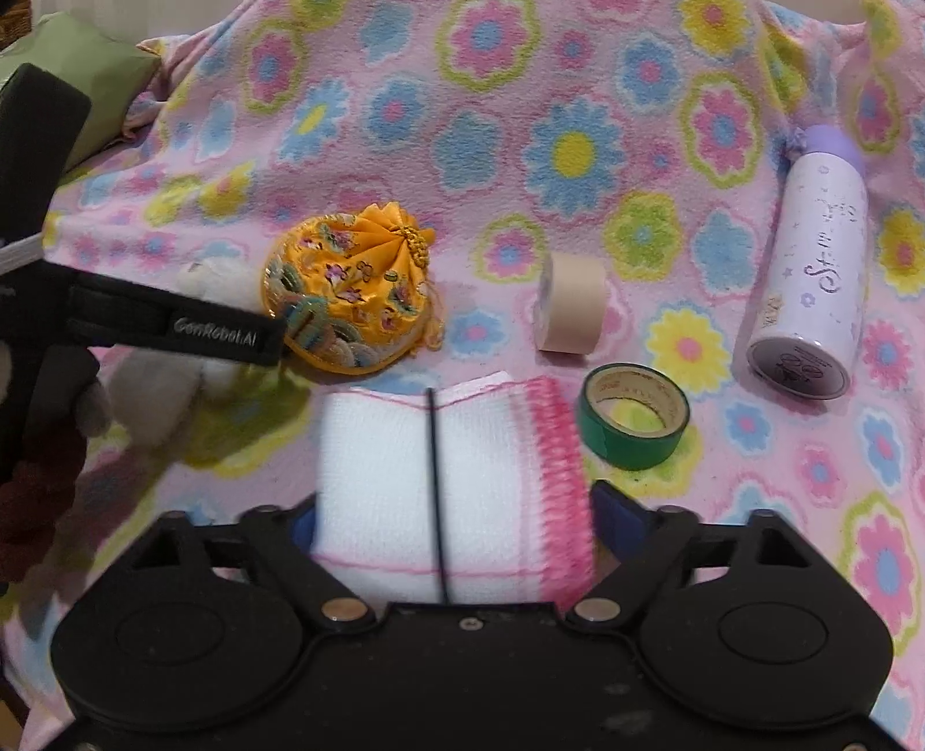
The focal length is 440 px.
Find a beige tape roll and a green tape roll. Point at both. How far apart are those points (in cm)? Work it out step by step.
Beige tape roll: at (570, 305), depth ≈ 18.6 cm
Green tape roll: at (632, 414), depth ≈ 18.5 cm
Offset across the image ≈ 5.6 cm
Depth offset = 18.6 - 18.5 = 0.1 cm
Total distance = sqrt(offset across the image^2 + depth offset^2) = sqrt(5.6^2 + 0.1^2) = 5.6 cm
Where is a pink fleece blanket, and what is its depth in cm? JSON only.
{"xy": [579, 67], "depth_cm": 21.5}
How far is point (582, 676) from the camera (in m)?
0.043
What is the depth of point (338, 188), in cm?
24.3
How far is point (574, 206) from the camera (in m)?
0.250
